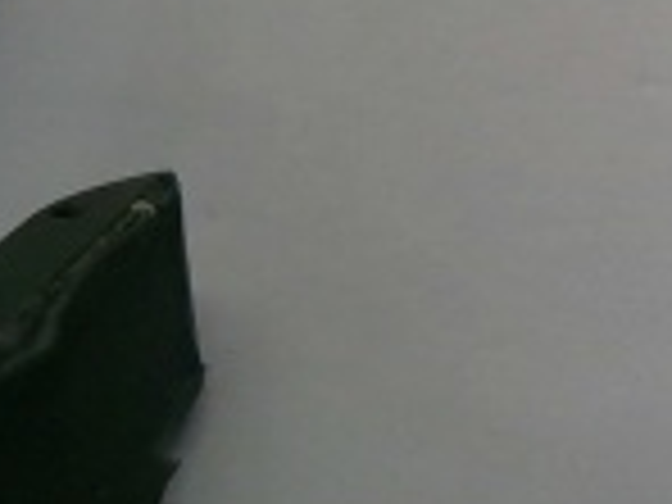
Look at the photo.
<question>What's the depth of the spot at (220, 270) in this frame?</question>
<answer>about 114 millimeters</answer>
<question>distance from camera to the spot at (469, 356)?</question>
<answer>about 104 millimeters</answer>
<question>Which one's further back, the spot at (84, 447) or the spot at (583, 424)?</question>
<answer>the spot at (583, 424)</answer>
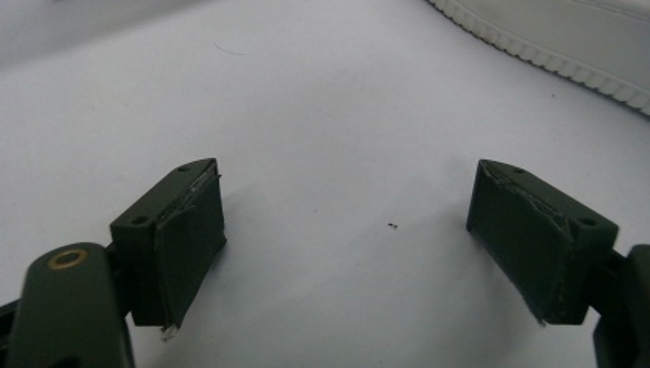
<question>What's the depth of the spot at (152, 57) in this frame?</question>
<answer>about 133 millimeters</answer>
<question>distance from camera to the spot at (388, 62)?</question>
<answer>about 134 millimeters</answer>
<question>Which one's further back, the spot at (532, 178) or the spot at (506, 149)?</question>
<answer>the spot at (506, 149)</answer>
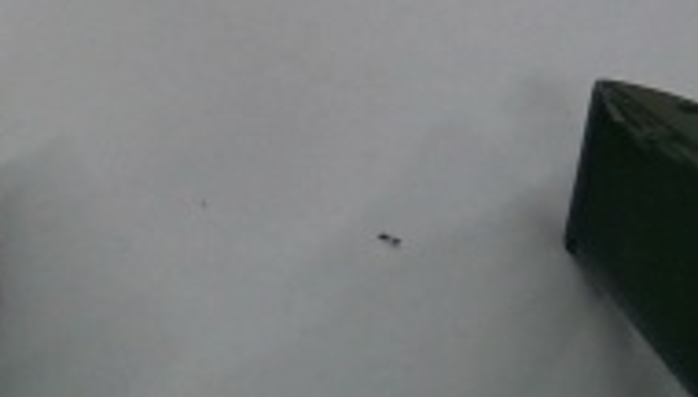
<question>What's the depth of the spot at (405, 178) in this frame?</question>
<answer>about 110 millimeters</answer>
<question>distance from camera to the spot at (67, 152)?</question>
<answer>about 103 millimeters</answer>
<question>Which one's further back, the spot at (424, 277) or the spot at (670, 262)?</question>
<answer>the spot at (424, 277)</answer>
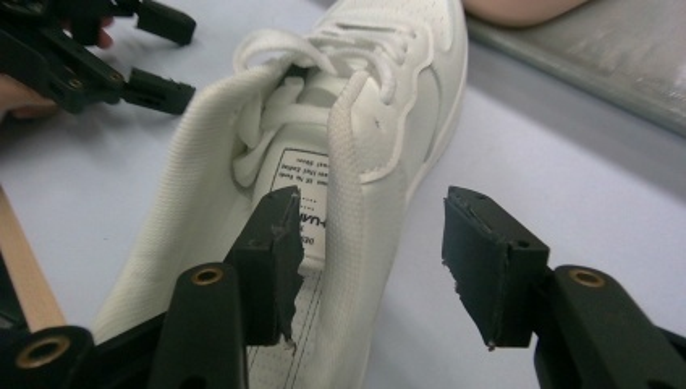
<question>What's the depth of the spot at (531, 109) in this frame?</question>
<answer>about 212 millimeters</answer>
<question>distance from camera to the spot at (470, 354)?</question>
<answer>about 154 millimeters</answer>
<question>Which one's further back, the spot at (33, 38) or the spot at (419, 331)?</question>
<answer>the spot at (33, 38)</answer>
